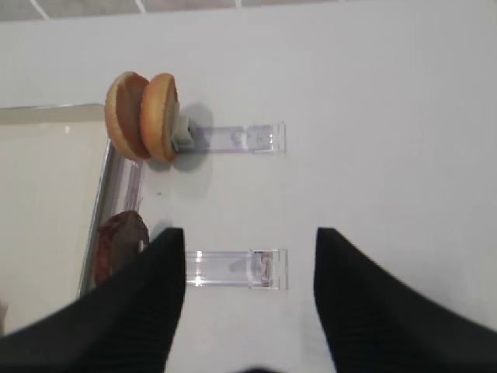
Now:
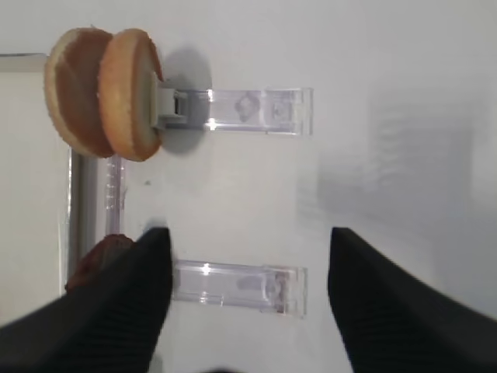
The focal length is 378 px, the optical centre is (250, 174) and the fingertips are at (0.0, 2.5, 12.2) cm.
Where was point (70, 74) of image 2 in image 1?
[125, 93]
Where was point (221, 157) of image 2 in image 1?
[219, 171]
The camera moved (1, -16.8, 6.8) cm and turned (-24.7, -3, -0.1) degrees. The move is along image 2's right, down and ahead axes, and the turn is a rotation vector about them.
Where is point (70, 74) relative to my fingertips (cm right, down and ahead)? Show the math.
Match in image 1: (125, 93)
Lens distortion: small
With the camera's turn undone = (125, 93) rotated by (24.7, 3, 0.1) degrees = (123, -105)
Disparity in y = -105 - 74 = -179 px
Pixels from centre = -105 - 174 = -279 px
Depth = (focal length * move down - pixels from centre * move ahead) / disparity = (378 * (-16.8) - (-279) * 6.8) / (-179) = (-6350.4 - (-1897.2)) / (-179) = -4453.2 / (-179) = 24.9 cm
Right of the camera = (x - centre x) * depth / focal length = (70 - 250) * 24.9 / 378 = -11.9 cm
Down from the camera = (y - centre y) * depth / focal length = (74 - 174) * 24.9 / 378 = -6.6 cm
From the fingertips = (right, down, depth) - fingertips = (-11.9, -6.6, 24.9) - (0.0, 2.5, 12.2) = (-11.9, -9.1, 12.7) cm
Would the fingertips close on that exact spot? no
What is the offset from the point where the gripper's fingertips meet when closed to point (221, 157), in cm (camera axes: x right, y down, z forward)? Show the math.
Match in image 1: (219, 171)
Lens distortion: small
With the camera's turn undone = (219, 171) rotated by (24.7, 3, 0.1) degrees = (237, -3)
Disparity in y = -3 - 157 = -160 px
Pixels from centre = -3 - 174 = -177 px
Depth = (focal length * move down - pixels from centre * move ahead) / disparity = (378 * (-16.8) - (-177) * 6.8) / (-160) = (-6350.4 - (-1203.6)) / (-160) = -5146.8 / (-160) = 32.2 cm
Right of the camera = (x - centre x) * depth / focal length = (221 - 250) * 32.2 / 378 = -2.5 cm
Down from the camera = (y - centre y) * depth / focal length = (157 - 174) * 32.2 / 378 = -1.4 cm
From the fingertips = (right, down, depth) - fingertips = (-2.5, -1.4, 32.2) - (0.0, 2.5, 12.2) = (-2.5, -3.9, 20.0) cm
Would the fingertips close on that exact spot? no
